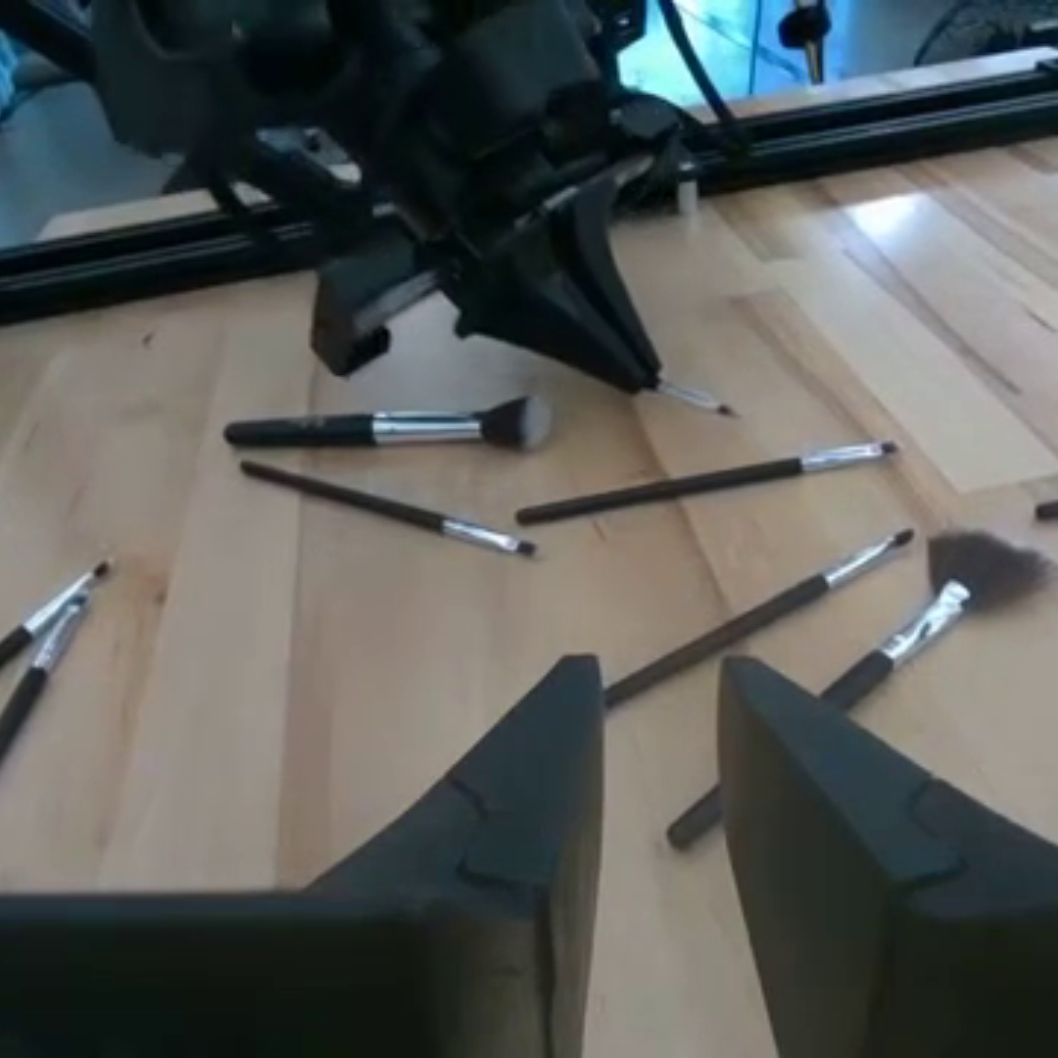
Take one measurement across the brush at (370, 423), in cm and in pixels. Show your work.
Physical size ≈ 14.2 cm
Edges: (227, 423), (551, 423)
Size in pixels = 551 - 227 = 324 px
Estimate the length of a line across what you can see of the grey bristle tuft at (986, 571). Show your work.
Physical size ≈ 3.7 cm
Edges: (930, 571), (1053, 571)
Size in pixels = 1053 - 930 = 123 px
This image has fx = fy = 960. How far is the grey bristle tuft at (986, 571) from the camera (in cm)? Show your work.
Depth = focal length · physical size / size in pixels = 960 · 3.7 / 123 = 28.9 cm
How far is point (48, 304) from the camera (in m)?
0.535
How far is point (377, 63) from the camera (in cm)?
32.8
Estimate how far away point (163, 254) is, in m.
0.543
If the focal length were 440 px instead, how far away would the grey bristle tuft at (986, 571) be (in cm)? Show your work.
Depth = focal length · physical size / size in pixels = 440 · 3.7 / 123 = 13.2 cm
